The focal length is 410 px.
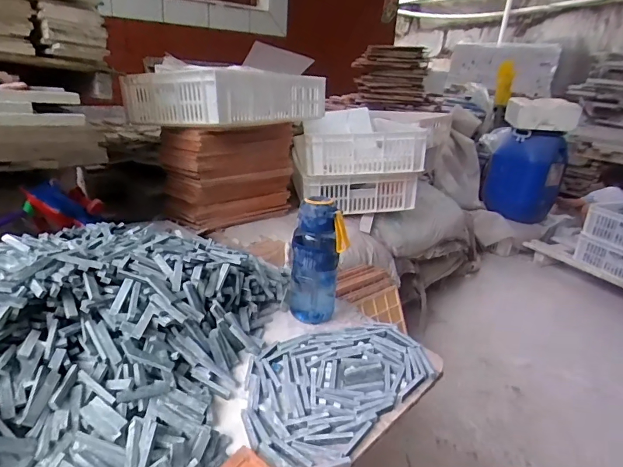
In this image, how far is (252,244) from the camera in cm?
110.4

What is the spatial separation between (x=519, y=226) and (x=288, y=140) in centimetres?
140.9

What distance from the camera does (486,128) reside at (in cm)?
261.7

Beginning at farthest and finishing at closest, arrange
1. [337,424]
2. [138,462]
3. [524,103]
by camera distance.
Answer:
[524,103] > [337,424] > [138,462]

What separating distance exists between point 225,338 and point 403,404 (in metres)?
0.274

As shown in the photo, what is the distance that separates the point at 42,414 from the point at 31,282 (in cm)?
18.1

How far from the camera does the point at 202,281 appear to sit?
0.662 metres

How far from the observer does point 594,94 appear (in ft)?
7.499

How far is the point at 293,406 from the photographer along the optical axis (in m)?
0.548

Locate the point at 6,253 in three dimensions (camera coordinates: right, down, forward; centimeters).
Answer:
(-52.1, 3.4, 70.0)

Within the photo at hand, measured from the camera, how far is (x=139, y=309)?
0.596 m

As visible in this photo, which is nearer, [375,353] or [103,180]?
[375,353]

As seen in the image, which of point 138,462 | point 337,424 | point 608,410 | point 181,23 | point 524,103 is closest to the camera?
point 138,462

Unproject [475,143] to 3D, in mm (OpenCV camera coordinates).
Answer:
(1050, -578, 2631)

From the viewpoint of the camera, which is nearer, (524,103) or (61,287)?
(61,287)

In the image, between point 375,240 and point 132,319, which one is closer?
point 132,319

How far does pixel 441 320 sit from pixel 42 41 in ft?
4.729

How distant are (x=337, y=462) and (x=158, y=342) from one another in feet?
0.926

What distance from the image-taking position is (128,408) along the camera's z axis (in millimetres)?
497

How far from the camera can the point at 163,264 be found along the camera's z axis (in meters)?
0.659

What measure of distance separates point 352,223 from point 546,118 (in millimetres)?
1125

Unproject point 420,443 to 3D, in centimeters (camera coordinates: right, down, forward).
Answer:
(26.8, 51.8, 101.4)

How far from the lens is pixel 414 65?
2163 mm
